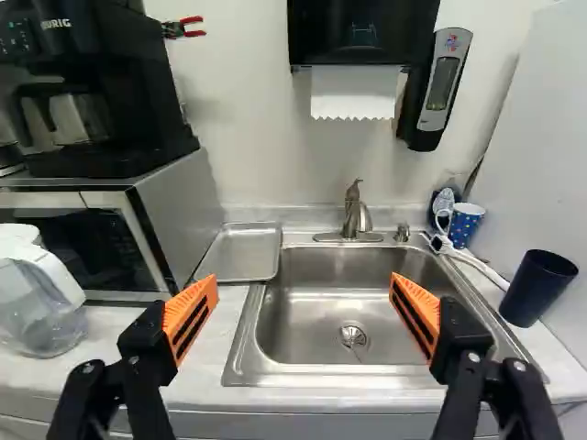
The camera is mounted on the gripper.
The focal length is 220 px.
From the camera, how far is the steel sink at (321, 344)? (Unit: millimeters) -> 681 mm
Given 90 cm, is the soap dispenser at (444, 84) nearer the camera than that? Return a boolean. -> true
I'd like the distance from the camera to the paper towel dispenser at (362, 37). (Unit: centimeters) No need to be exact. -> 42 cm
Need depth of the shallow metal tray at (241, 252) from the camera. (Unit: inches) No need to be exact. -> 29 in
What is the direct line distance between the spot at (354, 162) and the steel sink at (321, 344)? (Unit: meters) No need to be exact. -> 0.62 m
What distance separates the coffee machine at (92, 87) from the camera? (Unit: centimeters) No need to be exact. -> 44 cm
